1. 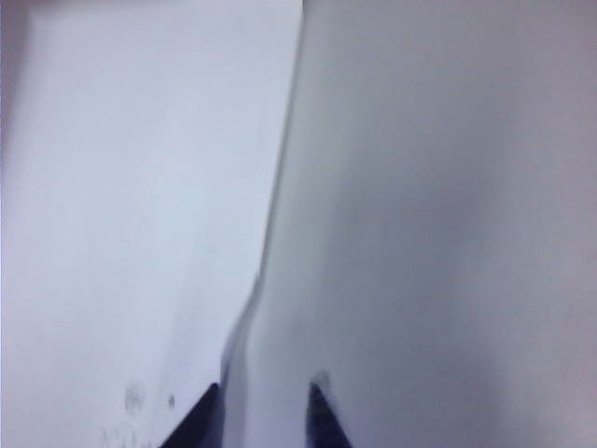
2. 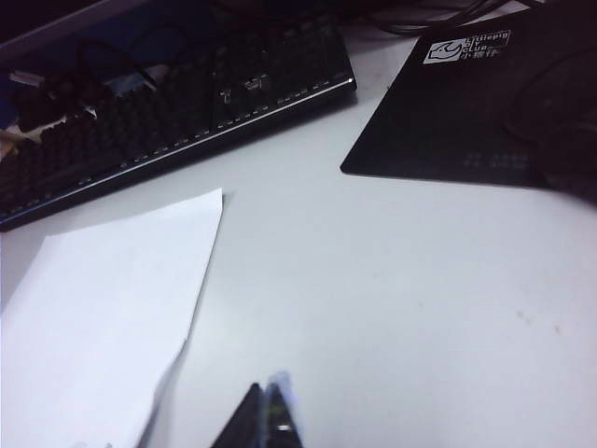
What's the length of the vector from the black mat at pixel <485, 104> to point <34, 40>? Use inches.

17.8

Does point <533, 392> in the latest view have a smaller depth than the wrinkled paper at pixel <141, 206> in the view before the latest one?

Yes.

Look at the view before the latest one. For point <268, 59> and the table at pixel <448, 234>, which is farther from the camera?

point <268, 59>

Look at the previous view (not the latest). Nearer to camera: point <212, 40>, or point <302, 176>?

point <302, 176>

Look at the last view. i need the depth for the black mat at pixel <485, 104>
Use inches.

13.1

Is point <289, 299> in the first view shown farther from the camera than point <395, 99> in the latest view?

No.

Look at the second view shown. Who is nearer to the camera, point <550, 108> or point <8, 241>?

point <550, 108>

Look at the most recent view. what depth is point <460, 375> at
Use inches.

8.1

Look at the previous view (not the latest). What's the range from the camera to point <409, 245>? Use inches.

6.9

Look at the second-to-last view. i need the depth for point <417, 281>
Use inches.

6.8

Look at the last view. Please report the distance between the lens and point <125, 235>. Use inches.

15.5

